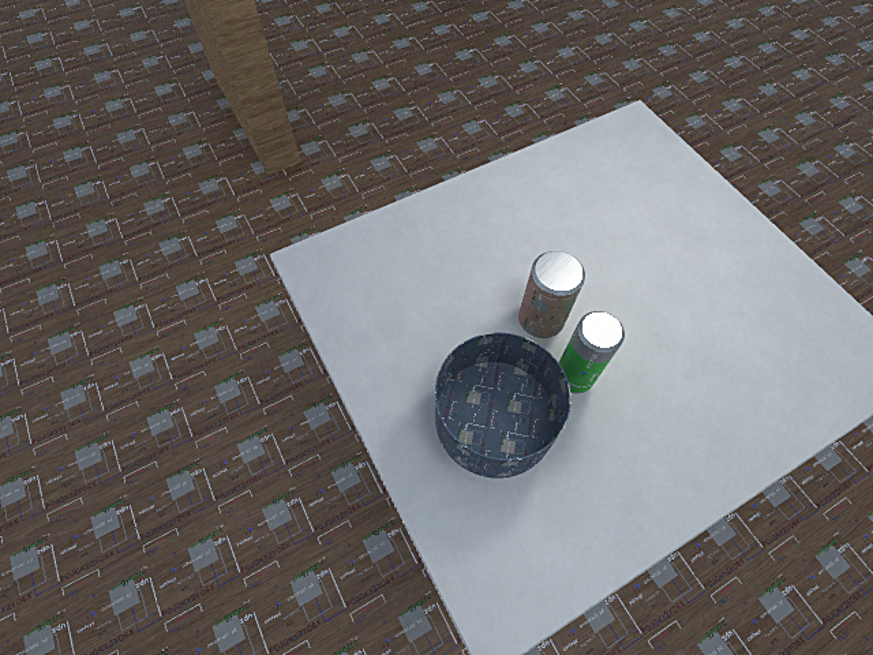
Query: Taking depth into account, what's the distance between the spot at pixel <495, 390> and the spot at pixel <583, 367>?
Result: 122 millimetres.
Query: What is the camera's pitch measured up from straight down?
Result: 28°.
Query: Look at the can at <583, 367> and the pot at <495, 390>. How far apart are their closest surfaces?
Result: 20 millimetres.
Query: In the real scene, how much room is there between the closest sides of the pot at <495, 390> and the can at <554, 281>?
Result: 53 millimetres.
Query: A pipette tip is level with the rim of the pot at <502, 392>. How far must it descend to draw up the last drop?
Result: 82 millimetres.
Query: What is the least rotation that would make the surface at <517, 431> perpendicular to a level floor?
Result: 90°.
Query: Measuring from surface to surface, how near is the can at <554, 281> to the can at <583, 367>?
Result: 36 millimetres.
